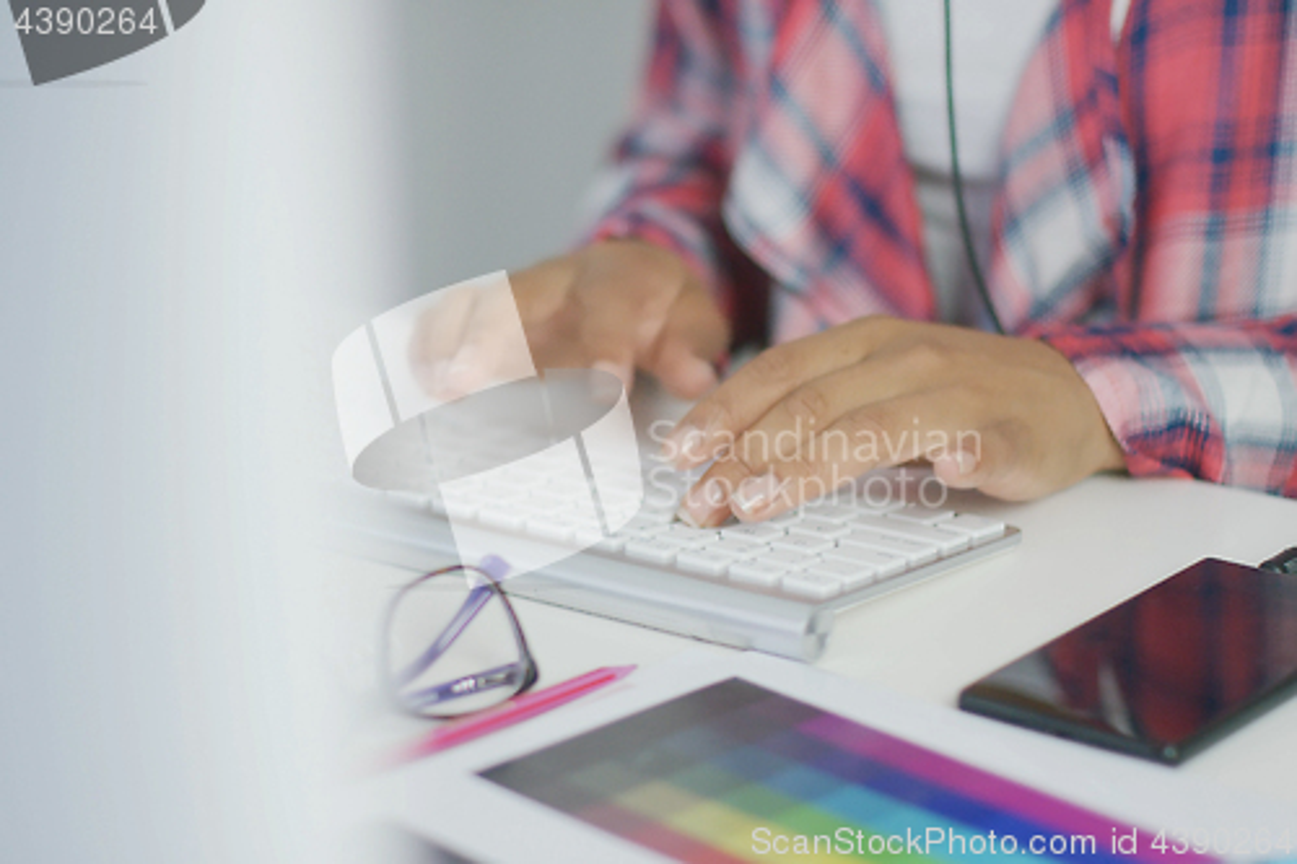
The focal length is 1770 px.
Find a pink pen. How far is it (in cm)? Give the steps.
Pixel: (507, 714)
Edges: (382, 764), (634, 668)
Span in pixels = sqrt((634 - 382)^2 + (764 - 668)^2) = 270 px
Actual span ≈ 8.2 cm
Distance from the camera = focal length * actual span / span in pixels = 1770 * 8.2 / 270 = 53.8 cm
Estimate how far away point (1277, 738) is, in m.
0.526
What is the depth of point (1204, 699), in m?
0.531
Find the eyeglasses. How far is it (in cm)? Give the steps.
Pixel: (455, 644)
Edges: (416, 714), (499, 559)
Span in pixels = sqrt((499 - 416)^2 + (714 - 559)^2) = 176 px
Actual span ≈ 5.9 cm
Distance from the camera = focal length * actual span / span in pixels = 1770 * 5.9 / 176 = 59.3 cm
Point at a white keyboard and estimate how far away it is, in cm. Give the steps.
Pixel: (649, 535)
Edges: (338, 499), (1018, 540)
Span in pixels = sqrt((1018 - 338)^2 + (540 - 499)^2) = 681 px
Actual span ≈ 25.2 cm
Distance from the camera = focal length * actual span / span in pixels = 1770 * 25.2 / 681 = 65.5 cm
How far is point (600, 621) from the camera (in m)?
0.617
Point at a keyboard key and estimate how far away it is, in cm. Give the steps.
Pixel: (916, 533)
Edges: (857, 517), (966, 546)
Span in pixels = sqrt((966 - 857)^2 + (546 - 517)^2) = 113 px
Actual span ≈ 4.2 cm
Distance from the camera = focal length * actual span / span in pixels = 1770 * 4.2 / 113 = 65.8 cm
